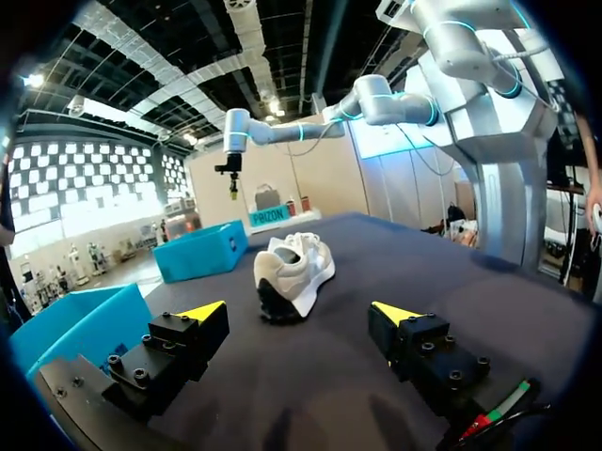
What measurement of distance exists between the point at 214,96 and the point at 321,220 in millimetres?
5654

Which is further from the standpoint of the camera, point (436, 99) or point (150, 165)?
point (150, 165)

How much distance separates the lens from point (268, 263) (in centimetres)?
29.6

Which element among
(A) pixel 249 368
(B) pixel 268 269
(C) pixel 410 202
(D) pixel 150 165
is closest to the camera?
(A) pixel 249 368

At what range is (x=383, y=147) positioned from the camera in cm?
188.3

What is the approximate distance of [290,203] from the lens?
2.069 metres

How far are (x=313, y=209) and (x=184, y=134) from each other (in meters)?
6.260

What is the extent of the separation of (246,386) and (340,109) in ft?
3.050

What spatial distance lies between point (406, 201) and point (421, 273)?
247.0 cm

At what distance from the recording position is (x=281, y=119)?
636.2 centimetres

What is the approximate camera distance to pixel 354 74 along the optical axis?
452.1 centimetres

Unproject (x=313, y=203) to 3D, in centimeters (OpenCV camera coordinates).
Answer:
(17.9, -33.8, 249.5)

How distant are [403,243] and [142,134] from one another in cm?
774.3

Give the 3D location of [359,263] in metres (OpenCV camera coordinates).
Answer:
(0.148, 0.082, 0.468)

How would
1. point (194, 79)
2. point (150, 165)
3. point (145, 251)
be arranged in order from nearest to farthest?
1. point (194, 79)
2. point (145, 251)
3. point (150, 165)

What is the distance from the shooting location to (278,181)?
2512 mm

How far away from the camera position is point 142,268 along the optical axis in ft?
14.404

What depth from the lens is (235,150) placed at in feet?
2.361

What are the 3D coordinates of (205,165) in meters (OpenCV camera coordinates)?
(-1.396, -0.957, 2.615)

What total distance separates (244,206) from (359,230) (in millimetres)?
2190

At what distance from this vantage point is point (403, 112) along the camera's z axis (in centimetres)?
50.7

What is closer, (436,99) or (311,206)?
(436,99)

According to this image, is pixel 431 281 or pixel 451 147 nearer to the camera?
pixel 431 281
